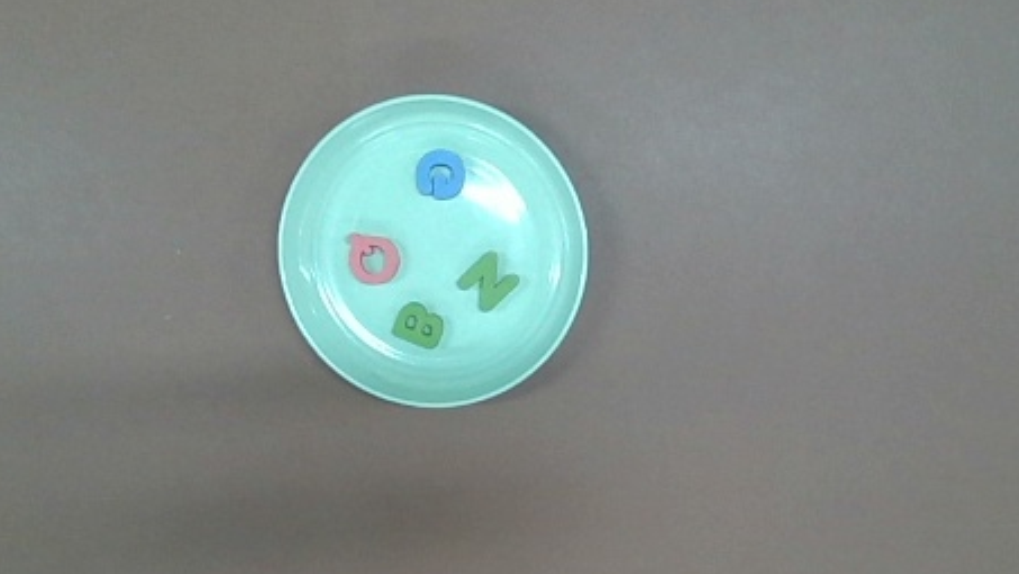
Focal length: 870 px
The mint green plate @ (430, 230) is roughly 19.7 cm across.
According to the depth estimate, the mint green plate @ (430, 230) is 57.5 cm from the camera.
